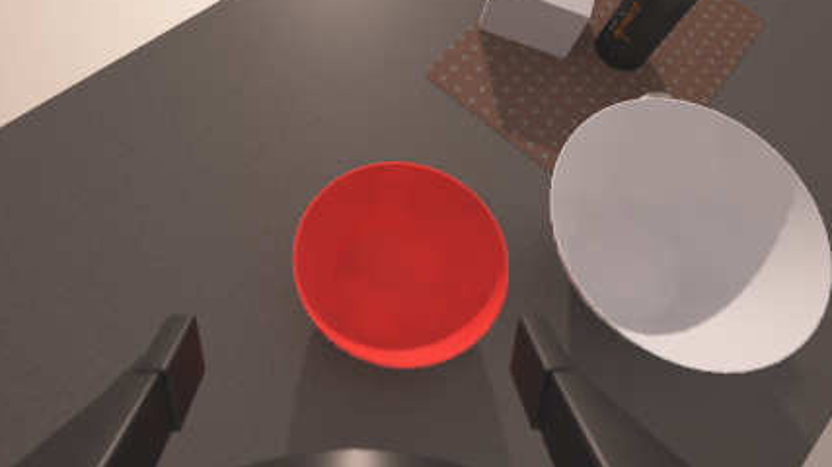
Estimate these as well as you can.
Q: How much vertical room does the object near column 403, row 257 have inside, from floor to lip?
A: 59 mm
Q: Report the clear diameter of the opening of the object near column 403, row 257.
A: 151 mm
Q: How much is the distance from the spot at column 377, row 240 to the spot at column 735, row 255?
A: 298 mm
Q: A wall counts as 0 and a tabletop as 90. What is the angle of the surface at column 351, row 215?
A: 35 degrees
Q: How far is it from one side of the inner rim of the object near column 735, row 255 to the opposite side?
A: 212 mm
